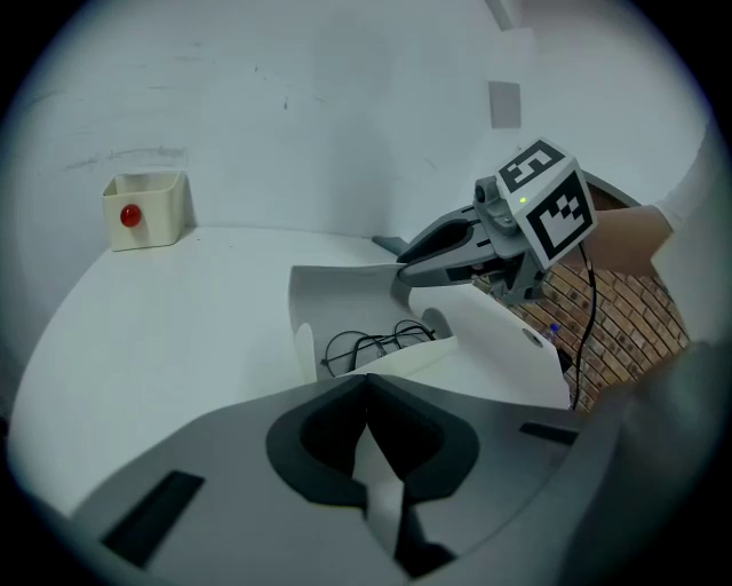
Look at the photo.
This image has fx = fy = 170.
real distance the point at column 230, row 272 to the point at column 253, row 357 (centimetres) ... 13
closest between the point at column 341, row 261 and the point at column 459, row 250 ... point at column 459, row 250
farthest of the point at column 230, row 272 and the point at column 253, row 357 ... point at column 230, row 272
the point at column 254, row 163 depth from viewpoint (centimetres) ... 26
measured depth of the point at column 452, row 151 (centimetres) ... 54
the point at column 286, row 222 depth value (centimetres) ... 37
